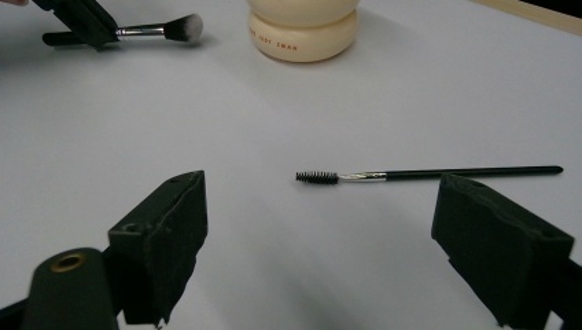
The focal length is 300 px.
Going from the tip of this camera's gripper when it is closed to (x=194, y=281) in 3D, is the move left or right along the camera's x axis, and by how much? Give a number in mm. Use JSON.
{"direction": "left", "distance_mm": 60}

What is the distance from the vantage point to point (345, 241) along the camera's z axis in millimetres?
166

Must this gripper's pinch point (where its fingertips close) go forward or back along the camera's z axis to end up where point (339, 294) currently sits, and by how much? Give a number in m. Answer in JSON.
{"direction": "forward", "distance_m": 0.037}

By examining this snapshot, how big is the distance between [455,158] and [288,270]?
5.18 inches

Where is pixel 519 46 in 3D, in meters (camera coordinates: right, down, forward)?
(0.211, -0.109, 0.272)

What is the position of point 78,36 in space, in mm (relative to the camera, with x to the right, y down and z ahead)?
(-196, -119, 274)

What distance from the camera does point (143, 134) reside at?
22.5 cm

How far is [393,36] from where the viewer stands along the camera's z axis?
0.292m

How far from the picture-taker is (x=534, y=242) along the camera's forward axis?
6.3 cm

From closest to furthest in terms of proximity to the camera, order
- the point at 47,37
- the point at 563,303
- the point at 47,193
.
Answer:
the point at 563,303 < the point at 47,193 < the point at 47,37

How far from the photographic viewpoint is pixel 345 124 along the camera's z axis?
0.221 metres

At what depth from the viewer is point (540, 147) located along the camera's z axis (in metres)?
0.200

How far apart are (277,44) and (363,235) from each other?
170 mm

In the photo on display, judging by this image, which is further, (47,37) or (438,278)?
(47,37)

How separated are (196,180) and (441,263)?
13.6 centimetres

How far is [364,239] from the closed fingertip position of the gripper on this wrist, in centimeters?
7.2

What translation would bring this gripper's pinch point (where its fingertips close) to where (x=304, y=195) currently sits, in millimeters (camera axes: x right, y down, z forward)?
(0, 13, 73)

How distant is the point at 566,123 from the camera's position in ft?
0.698

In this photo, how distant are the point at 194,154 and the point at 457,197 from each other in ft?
0.561

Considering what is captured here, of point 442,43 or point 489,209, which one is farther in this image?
point 442,43

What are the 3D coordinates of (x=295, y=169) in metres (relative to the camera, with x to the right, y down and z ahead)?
(0.003, 0.003, 0.198)

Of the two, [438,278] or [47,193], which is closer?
[438,278]

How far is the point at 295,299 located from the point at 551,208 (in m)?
0.157

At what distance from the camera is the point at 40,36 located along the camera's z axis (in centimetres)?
32.1

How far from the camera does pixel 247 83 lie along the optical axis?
0.257 meters

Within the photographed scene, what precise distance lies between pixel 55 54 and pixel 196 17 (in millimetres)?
152

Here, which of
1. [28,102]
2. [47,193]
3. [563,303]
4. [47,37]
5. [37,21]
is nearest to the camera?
[563,303]
